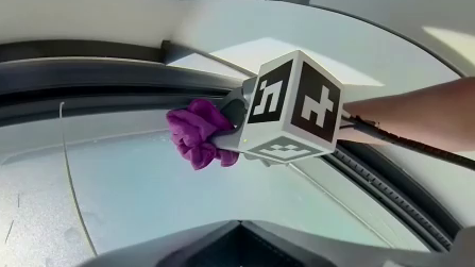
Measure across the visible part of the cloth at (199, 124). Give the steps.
Physical size ≈ 9.7 cm
Endpoints: (194, 100), (209, 164)
Size in the image = √((209 − 194)² + (164 − 100)²) = 66 px
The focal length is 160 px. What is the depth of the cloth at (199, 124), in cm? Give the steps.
Distance = focal length × physical size ÷ size in the image = 160 × 9.7 ÷ 66 = 23.5 cm
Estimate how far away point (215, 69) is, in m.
0.511
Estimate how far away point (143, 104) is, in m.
0.188
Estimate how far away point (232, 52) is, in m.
0.514
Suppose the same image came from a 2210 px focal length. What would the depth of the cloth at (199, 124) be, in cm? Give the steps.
Distance = focal length × physical size ÷ size in the image = 2210 × 9.7 ÷ 66 = 324.8 cm
